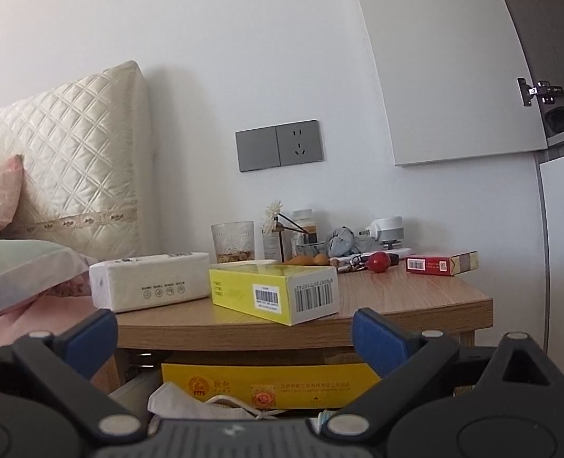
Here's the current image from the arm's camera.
### Roughly how far is the quilted headboard at [71, 157] from the long yellow box at [274, 291] in the actual scene?
about 601 mm

### Roughly how far is the red ball at [379, 260] from the white tissue pack at [150, 281] in the actual scene?
about 302 mm

### Roughly how far is the wooden nightstand at [413, 304] from the red pack at [439, 264] in the actual scene?
about 137 mm

### Roughly how far is the point at [326, 0] from the point at [502, 151] in the actual scene?
about 488 mm

### Roughly how far is the point at [233, 371] from the point at [46, 67] in the actual scene?
about 954 mm

### Roughly how far is the point at [369, 319] from the point at [33, 173] in the actual scene?
about 828 mm

